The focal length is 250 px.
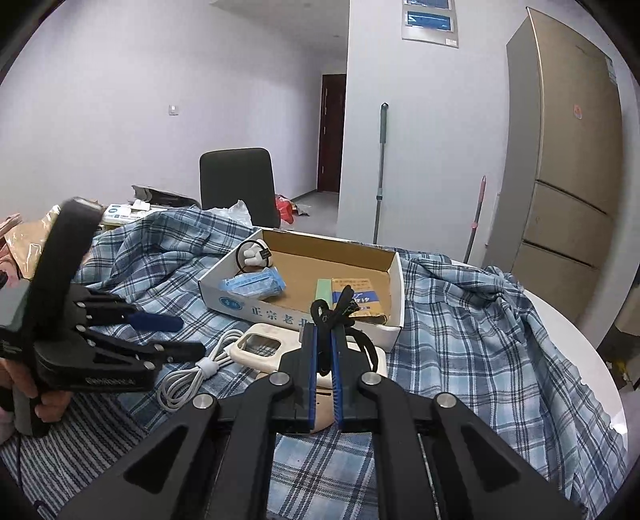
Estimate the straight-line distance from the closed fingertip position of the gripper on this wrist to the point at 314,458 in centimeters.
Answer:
11.2

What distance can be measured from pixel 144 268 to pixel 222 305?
17.3 cm

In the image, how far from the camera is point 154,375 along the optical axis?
4.54 inches

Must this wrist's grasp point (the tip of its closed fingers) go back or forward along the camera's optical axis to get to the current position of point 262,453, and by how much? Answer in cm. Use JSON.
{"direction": "back", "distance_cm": 8.3}

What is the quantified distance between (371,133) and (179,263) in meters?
1.245

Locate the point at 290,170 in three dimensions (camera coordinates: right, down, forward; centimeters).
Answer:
(-40.3, -135.8, 326.0)

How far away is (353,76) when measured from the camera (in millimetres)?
1089

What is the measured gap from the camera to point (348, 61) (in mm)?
1050

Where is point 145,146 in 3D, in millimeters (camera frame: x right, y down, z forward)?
(-1217, -851, 1254)

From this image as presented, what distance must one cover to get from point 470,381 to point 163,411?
308 millimetres

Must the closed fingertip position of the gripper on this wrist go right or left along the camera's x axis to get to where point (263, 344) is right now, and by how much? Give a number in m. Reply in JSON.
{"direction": "left", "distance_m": 0.056}

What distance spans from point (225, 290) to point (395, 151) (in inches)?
50.18

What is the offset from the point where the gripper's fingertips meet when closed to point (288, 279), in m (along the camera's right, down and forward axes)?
(-0.046, -0.018, 0.237)

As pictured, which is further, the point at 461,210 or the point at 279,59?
the point at 279,59

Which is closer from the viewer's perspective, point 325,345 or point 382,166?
point 325,345

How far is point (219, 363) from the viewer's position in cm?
21.7

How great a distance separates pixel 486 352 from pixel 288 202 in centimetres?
255.4

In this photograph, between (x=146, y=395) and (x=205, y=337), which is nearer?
(x=146, y=395)

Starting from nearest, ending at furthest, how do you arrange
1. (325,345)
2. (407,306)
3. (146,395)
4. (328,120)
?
1. (325,345)
2. (146,395)
3. (407,306)
4. (328,120)

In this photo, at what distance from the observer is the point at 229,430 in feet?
0.197

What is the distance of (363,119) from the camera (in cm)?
119.6

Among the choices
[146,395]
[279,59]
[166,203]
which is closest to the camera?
[146,395]

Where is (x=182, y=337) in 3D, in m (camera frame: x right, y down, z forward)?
(-0.160, 0.083, 0.249)

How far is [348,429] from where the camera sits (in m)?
0.066

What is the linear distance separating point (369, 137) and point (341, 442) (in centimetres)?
140.9

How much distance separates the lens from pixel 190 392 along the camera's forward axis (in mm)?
180

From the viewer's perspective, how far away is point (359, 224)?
1.480 m
